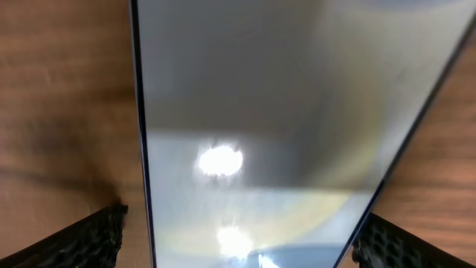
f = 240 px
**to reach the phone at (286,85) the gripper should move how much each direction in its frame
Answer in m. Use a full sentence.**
To bring the fingertips to the phone at (286,85), the gripper must move 0.014 meters to the right, 0.055 meters up and 0.004 meters back.

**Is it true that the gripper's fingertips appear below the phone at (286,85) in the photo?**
Yes.

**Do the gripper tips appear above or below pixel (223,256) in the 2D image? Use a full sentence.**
The gripper tips appear above pixel (223,256) in the 2D image.

